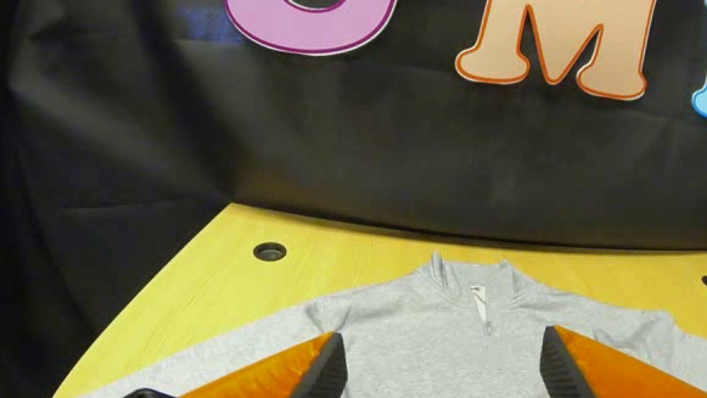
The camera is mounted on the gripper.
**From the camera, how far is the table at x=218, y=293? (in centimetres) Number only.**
50.4

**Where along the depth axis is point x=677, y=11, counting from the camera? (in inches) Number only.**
15.3

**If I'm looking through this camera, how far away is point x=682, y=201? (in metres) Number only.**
0.546

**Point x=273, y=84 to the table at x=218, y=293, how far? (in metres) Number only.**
0.353

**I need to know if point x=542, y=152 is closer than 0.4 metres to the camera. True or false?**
false

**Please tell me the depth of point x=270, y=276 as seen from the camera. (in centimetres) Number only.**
54.7

